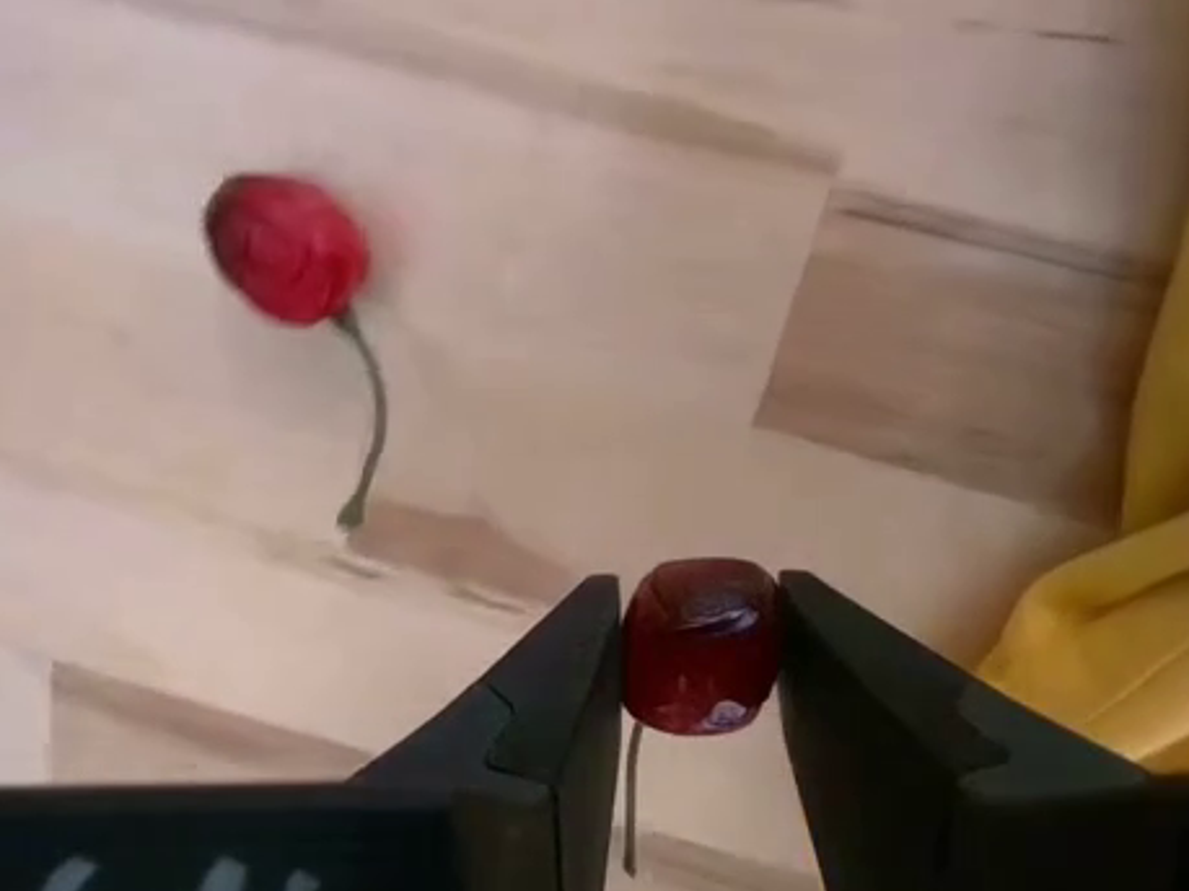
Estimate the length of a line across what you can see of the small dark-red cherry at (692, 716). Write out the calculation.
Actual size ≈ 1.5 cm
Edges: (630, 716), (757, 716)
Apparent size = 757 − 630 = 127 px
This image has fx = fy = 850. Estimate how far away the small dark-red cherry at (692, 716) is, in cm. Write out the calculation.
Depth = focal length × actual size ÷ apparent size = 850 × 1.5 ÷ 127 = 10.0 cm
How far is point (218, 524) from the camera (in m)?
0.16
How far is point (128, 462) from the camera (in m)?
0.15
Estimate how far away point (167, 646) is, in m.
0.17
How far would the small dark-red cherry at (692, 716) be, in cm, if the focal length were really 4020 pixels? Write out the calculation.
Depth = focal length × actual size ÷ apparent size = 4020 × 1.5 ÷ 127 = 47.5 cm
